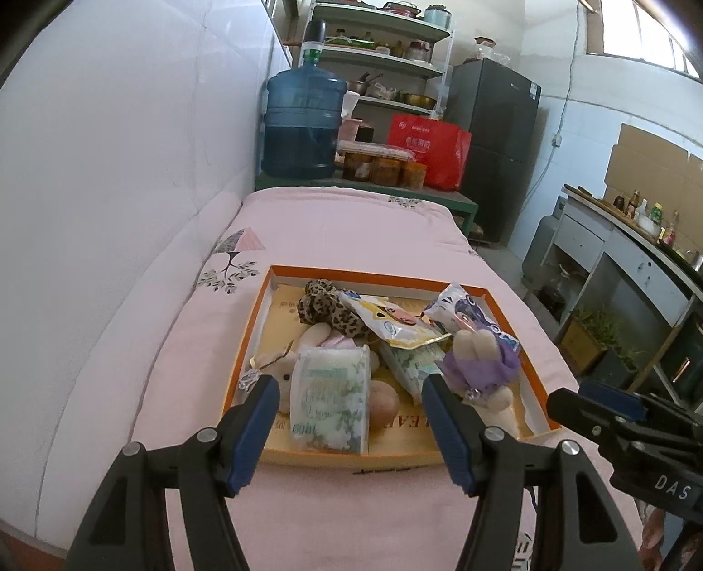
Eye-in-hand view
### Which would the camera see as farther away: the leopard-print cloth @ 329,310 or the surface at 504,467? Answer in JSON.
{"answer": "leopard-print cloth @ 329,310"}

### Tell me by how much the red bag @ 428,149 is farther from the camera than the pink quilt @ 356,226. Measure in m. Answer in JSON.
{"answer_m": 0.422}

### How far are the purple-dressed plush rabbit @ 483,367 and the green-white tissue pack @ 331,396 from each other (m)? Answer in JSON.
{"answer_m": 0.110}

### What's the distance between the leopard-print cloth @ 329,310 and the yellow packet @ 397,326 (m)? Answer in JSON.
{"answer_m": 0.065}

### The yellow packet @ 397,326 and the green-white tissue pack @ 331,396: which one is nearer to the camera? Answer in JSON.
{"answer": "green-white tissue pack"}

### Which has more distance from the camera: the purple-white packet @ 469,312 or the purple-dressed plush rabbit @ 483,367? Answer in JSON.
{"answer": "purple-white packet"}

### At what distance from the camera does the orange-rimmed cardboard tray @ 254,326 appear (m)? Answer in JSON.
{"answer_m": 0.263}

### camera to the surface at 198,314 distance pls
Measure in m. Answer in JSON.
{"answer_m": 0.296}

